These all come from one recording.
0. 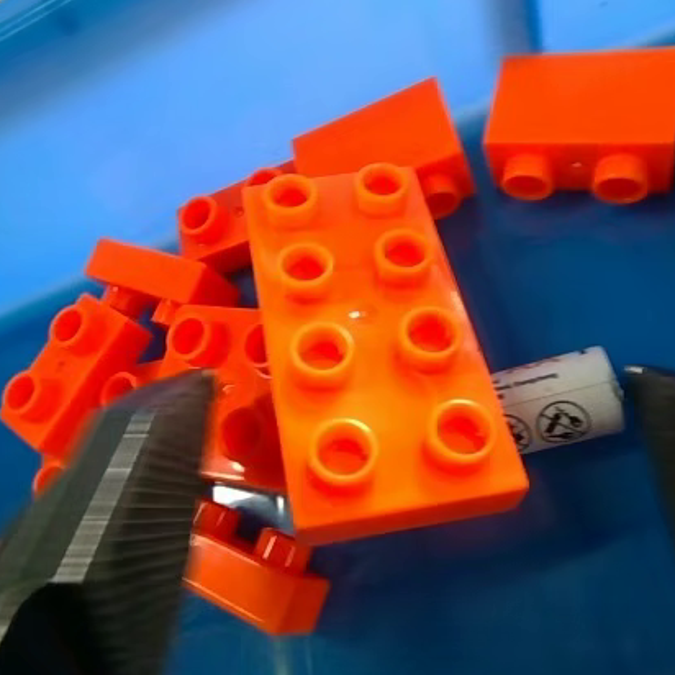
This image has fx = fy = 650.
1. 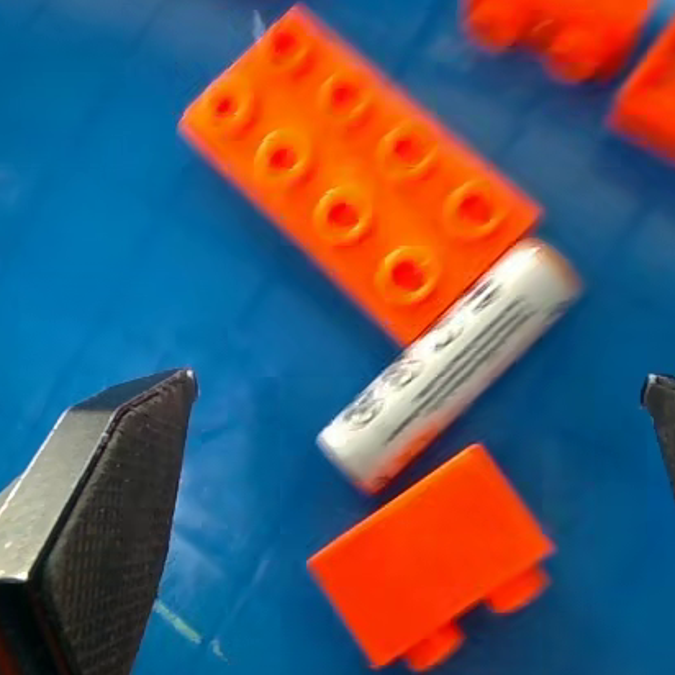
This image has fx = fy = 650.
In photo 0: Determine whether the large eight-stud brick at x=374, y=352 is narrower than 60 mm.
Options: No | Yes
Yes
